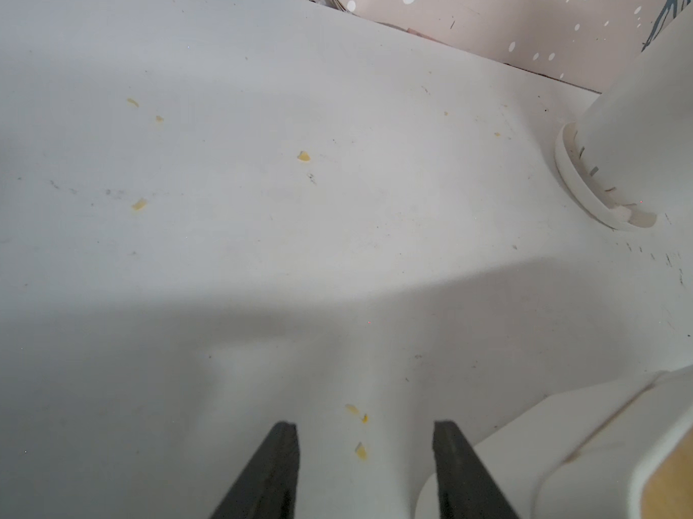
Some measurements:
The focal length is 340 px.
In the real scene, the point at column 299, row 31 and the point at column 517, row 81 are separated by 9.9 inches, point to point.
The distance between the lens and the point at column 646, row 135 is 9.3 inches.
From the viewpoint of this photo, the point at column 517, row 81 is 14.2 inches away.
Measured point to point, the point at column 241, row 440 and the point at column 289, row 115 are 6.5 inches apart.
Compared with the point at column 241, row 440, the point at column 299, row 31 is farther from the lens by 4.7 inches.
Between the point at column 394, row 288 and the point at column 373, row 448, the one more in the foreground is the point at column 373, row 448.
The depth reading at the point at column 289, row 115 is 8.3 inches.
